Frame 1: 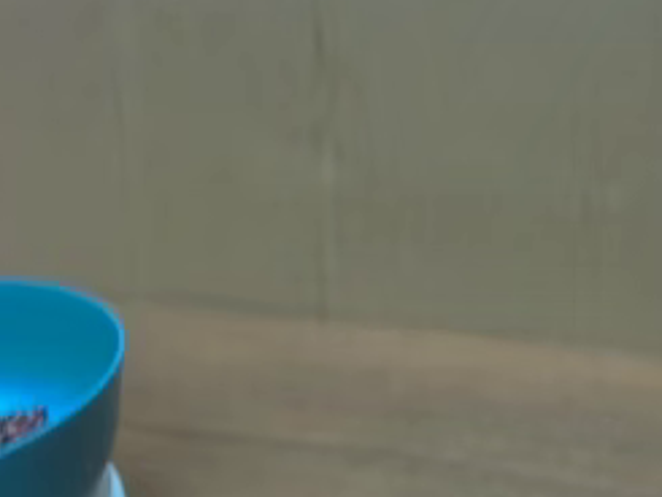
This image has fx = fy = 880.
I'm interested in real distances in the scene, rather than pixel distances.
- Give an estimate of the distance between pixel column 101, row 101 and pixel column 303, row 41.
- 15.8 cm
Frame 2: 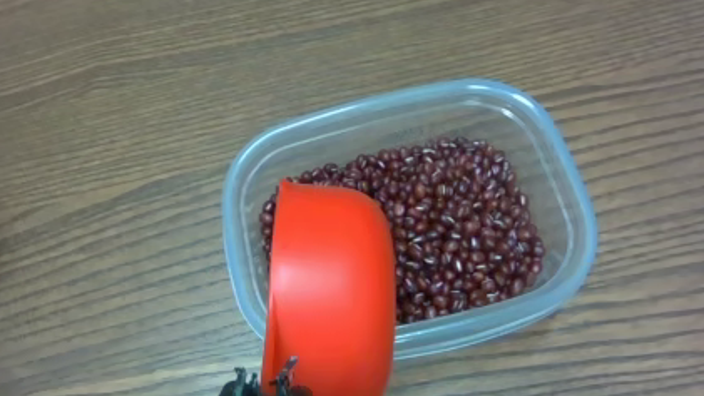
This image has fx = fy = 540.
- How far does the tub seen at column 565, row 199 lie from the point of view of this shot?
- 25.4 cm
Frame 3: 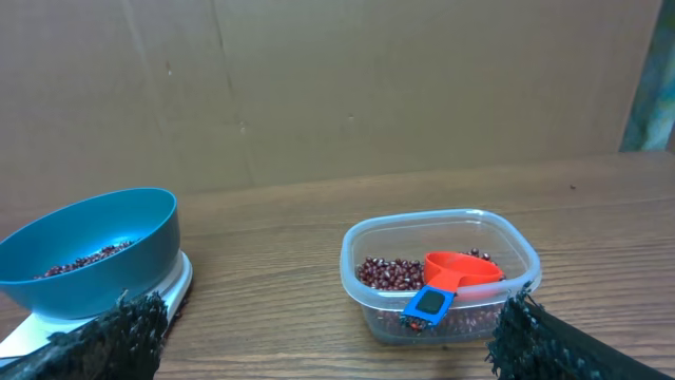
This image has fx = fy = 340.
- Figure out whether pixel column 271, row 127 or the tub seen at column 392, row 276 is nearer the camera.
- The tub seen at column 392, row 276
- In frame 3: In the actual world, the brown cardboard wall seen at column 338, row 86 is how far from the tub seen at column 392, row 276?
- 35.0 cm
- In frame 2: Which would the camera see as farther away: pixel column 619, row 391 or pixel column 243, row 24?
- Pixel column 243, row 24
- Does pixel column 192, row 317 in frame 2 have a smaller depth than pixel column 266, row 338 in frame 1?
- Yes
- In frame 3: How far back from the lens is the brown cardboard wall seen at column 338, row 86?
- 57.0 cm
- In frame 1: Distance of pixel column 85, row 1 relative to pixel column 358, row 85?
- 19.4 cm
